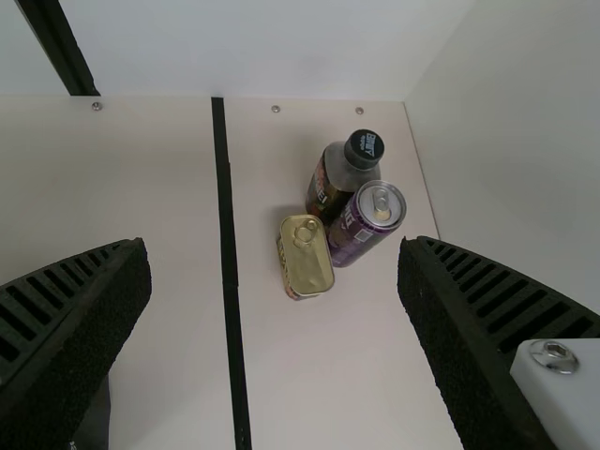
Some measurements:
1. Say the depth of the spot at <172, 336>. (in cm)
43.0 cm
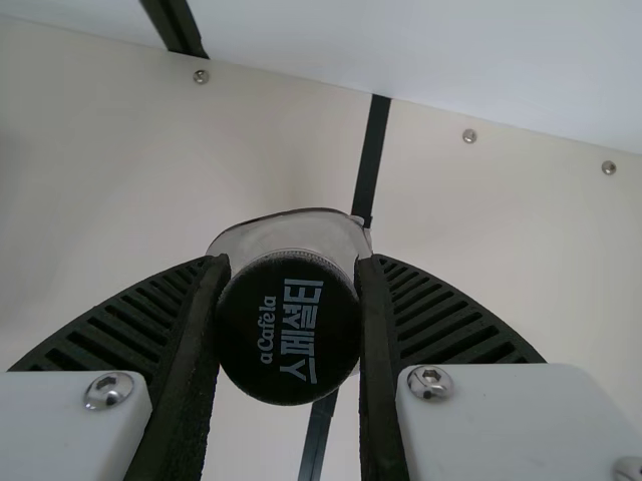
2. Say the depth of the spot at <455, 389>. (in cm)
6.3 cm
